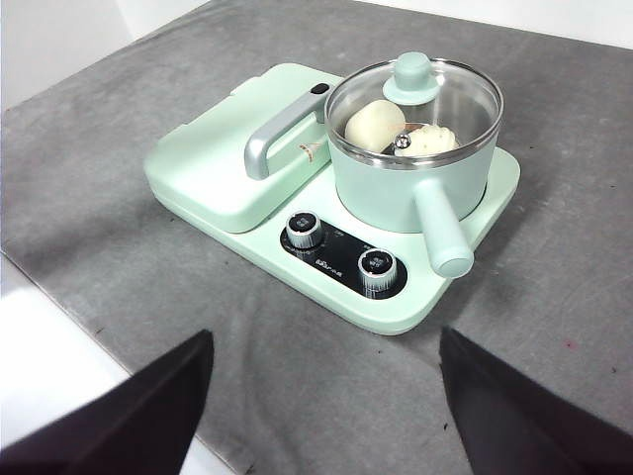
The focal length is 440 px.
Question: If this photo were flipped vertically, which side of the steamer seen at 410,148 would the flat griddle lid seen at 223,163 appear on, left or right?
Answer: left

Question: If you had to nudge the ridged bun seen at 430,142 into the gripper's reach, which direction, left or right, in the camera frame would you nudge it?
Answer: left

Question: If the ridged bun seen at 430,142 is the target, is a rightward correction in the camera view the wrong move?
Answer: no

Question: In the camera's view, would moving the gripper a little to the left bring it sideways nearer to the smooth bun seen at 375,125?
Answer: no

